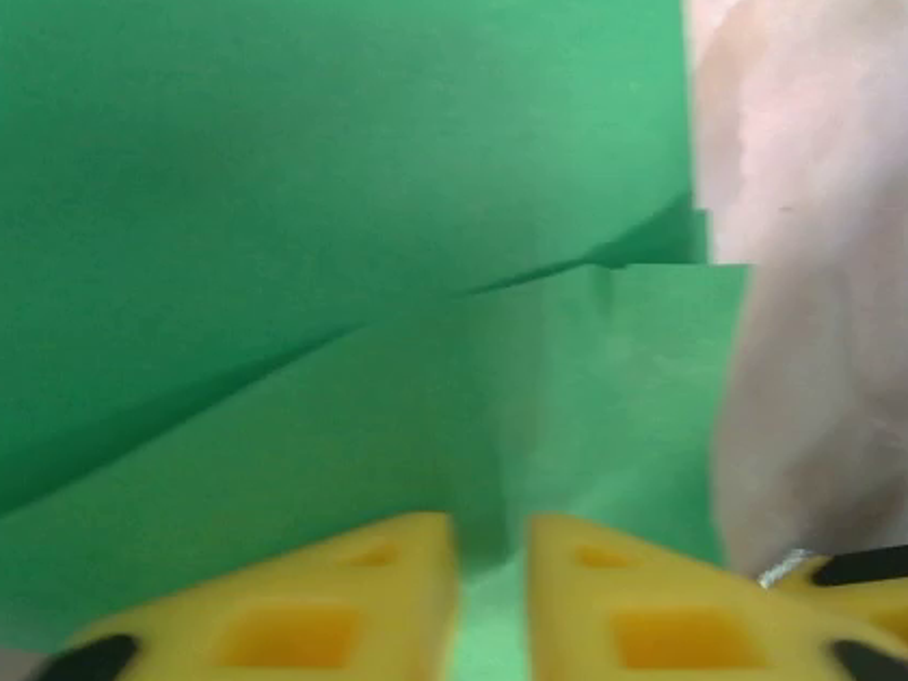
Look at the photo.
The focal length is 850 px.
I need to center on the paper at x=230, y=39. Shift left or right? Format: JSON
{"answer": "left"}

